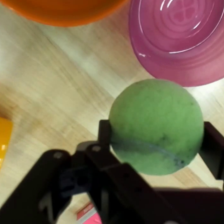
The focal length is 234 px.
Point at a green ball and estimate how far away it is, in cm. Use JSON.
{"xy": [156, 122], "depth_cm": 12.9}
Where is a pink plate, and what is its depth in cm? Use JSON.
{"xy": [212, 69], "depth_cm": 21.4}
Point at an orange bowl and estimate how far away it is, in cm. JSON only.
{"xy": [62, 20], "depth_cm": 15.7}
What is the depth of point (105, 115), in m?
0.272
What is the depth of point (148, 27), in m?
0.219
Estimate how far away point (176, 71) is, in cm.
21.5
